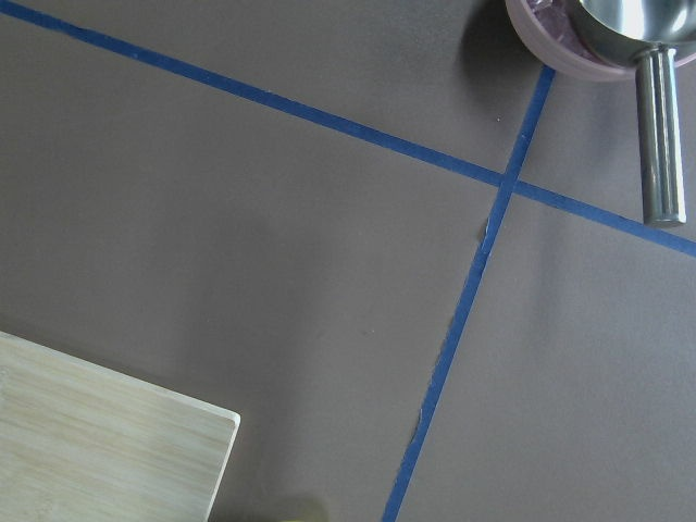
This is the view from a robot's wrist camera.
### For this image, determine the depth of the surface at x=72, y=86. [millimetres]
369 mm

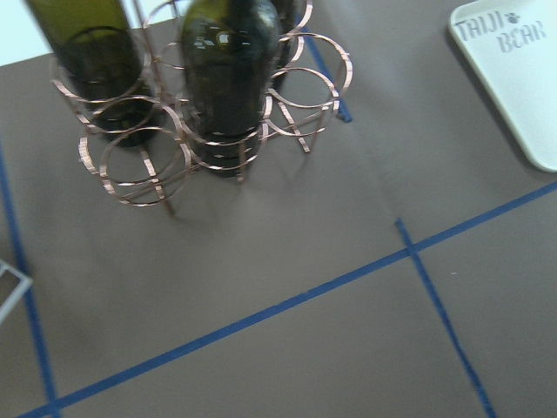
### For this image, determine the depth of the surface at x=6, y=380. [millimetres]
391 mm

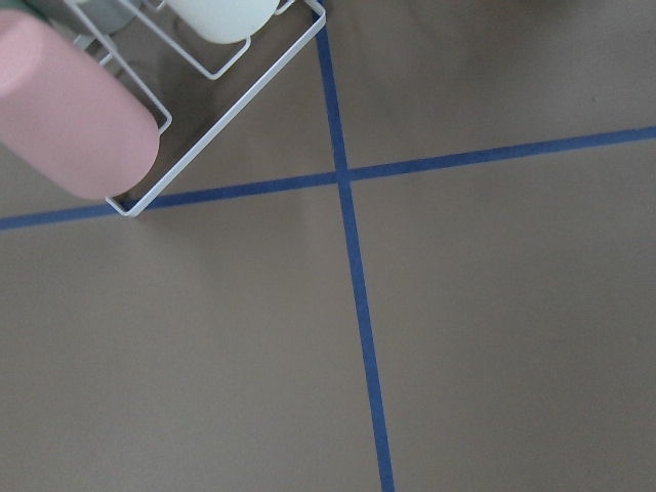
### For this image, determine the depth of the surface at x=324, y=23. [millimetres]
378 mm

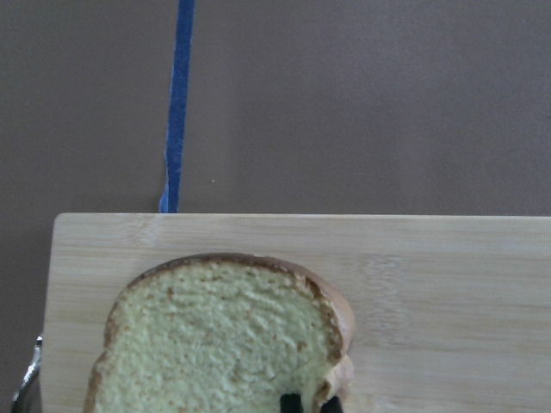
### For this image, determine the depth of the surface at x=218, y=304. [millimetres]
144 mm

